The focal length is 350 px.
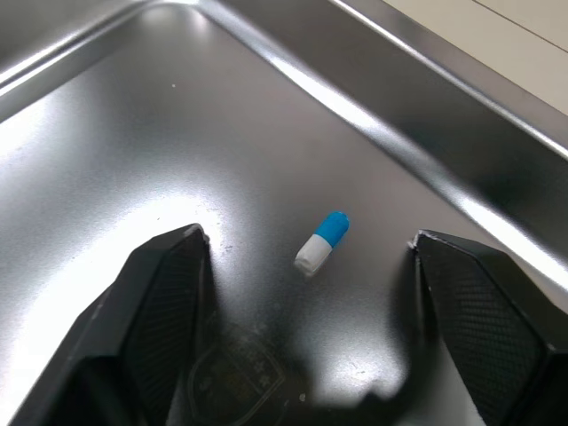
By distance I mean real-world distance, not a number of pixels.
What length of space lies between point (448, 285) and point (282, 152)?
66 millimetres

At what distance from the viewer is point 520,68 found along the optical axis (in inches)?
4.74

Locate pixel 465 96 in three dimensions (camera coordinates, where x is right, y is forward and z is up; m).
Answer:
(0.054, 0.103, 0.036)

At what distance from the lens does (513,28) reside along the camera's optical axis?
14.9cm

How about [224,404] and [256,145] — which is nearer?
[224,404]

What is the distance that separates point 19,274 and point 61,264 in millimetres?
12

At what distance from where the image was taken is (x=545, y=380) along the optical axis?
0.06 meters

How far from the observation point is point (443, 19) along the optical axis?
13.0 centimetres

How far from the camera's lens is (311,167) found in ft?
0.38

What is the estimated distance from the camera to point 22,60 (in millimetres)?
122

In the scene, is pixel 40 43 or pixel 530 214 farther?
pixel 40 43

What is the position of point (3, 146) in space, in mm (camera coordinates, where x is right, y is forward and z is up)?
(-94, 114, 23)

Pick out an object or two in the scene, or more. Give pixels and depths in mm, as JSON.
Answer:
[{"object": "blue-white capsule", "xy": [322, 241], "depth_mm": 101}]

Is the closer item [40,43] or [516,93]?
[516,93]

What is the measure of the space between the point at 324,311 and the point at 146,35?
126mm

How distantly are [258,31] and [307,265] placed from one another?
0.09 m

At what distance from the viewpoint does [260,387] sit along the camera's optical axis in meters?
0.09

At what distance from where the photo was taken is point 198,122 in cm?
12.2
